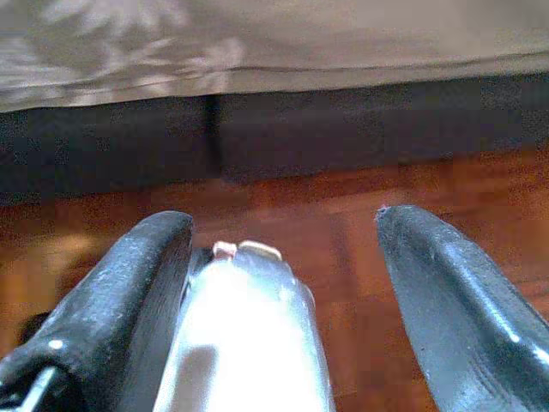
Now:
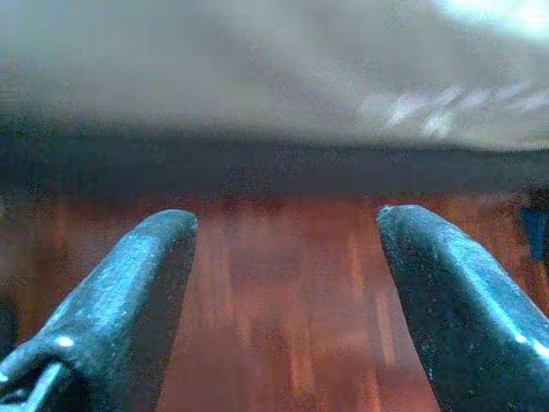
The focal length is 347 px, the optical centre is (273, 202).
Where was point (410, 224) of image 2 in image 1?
on the gripper
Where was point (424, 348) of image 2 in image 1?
on the gripper
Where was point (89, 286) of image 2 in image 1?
on the gripper
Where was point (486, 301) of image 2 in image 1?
on the gripper
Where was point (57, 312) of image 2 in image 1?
on the gripper
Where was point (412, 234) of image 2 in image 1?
on the gripper
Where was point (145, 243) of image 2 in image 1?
on the gripper
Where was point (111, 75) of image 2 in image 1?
out of view
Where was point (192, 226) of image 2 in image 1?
on the gripper
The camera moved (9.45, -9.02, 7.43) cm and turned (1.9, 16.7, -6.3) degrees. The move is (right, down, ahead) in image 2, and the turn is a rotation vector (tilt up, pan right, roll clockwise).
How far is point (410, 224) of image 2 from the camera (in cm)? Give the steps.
Same point in image 1: it moves with the camera, so can't triangulate
Depth by eye ≈ 8.3 cm
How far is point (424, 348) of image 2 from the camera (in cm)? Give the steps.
Same point in image 1: it moves with the camera, so can't triangulate
Depth by eye ≈ 7.6 cm
